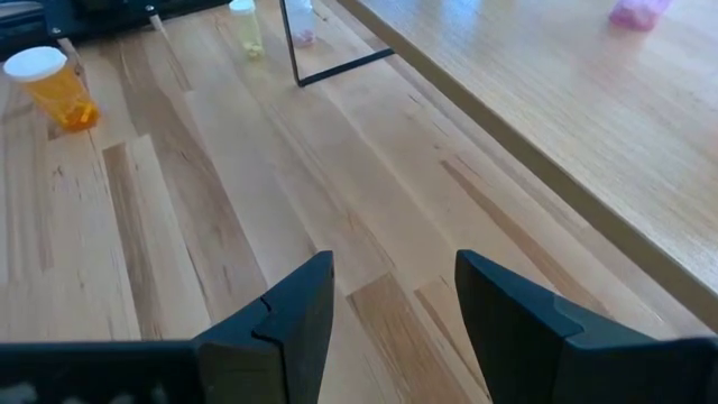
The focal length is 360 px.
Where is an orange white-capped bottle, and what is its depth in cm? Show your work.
Position in the image: (38, 67)
Edge pixels: (38, 105), (73, 69)
Apparent span = sqrt((73 - 38)**2 + (105 - 69)**2) = 50 px
Actual span ~ 4.6 cm
Distance from the camera = focal length * actual span / apparent span = 360 * 4.6 / 50 = 33.1 cm
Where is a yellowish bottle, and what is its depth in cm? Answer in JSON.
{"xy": [250, 45], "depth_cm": 42.3}
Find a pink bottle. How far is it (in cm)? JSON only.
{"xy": [642, 18], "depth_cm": 18.6}
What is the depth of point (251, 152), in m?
0.340
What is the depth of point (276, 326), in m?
0.063
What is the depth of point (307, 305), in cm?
7.4
